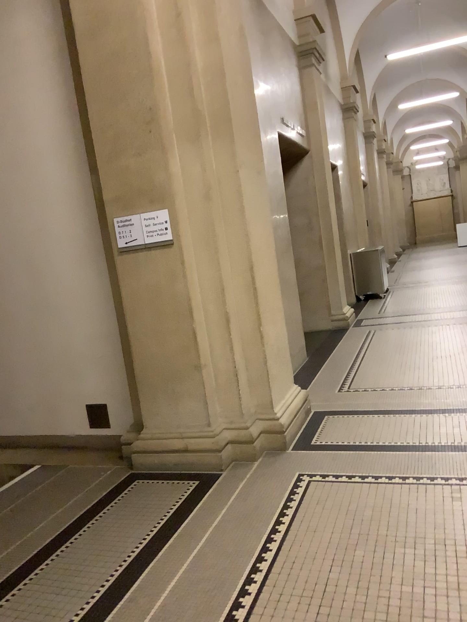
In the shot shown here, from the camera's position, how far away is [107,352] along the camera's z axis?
13.7 feet

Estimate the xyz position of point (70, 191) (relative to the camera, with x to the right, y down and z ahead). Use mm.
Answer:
(-1278, -915, 4047)

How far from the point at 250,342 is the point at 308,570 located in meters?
1.77

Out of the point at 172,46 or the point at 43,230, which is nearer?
the point at 172,46

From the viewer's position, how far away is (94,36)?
3424 mm

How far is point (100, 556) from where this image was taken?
8.82ft

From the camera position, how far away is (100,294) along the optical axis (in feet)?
13.5

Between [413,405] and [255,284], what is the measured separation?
165 centimetres

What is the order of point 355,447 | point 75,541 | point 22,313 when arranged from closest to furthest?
point 75,541 → point 355,447 → point 22,313

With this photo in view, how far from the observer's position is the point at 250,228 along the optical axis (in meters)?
3.70

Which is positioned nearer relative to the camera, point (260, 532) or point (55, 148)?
point (260, 532)

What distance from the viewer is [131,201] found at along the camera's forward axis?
352cm

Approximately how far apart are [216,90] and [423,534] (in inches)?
119

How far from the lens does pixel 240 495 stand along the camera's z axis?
311 centimetres

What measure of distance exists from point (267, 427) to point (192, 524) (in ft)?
3.42

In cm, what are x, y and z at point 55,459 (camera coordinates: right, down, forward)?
(-145, 122, 422)

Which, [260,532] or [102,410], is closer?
[260,532]

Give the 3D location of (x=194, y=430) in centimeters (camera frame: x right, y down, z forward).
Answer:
(-28, 86, 367)

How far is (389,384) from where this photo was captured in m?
4.77

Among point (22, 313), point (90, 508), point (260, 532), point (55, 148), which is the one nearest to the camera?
point (260, 532)

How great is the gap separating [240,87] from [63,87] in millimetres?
1340

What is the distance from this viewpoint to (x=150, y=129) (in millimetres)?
3447

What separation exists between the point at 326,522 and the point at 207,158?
242cm
